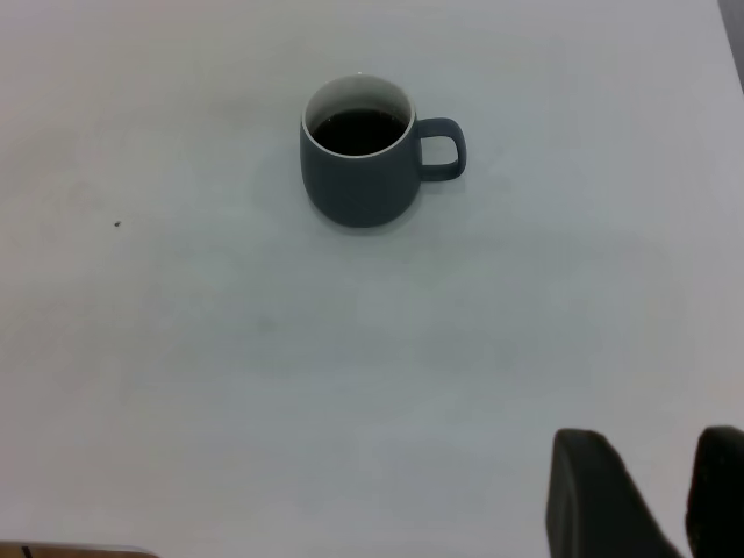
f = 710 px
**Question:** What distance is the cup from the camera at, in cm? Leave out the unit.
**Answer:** 51.8

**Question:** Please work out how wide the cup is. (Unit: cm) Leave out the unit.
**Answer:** 10.5

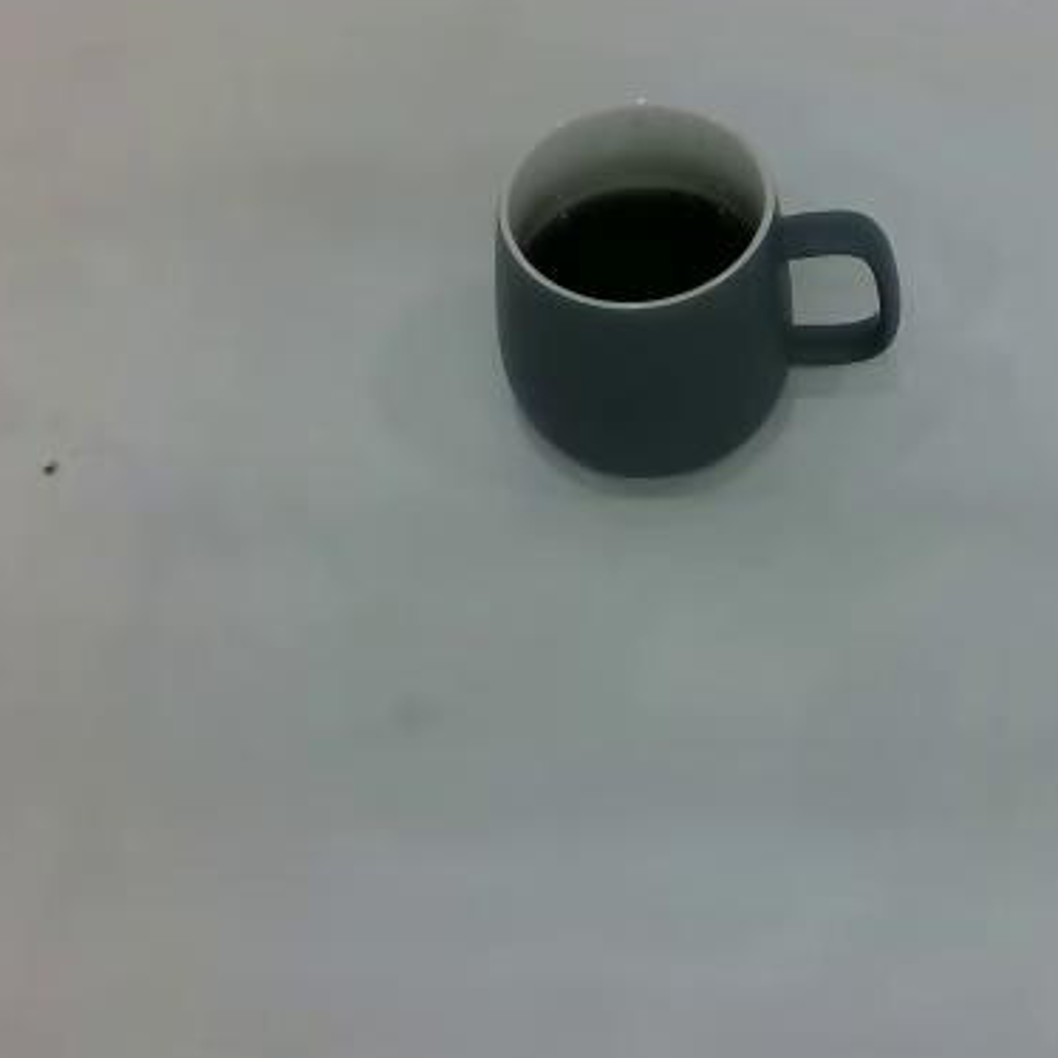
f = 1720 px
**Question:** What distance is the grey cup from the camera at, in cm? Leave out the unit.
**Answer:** 52.4

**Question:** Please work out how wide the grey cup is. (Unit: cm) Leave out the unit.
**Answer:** 10.3

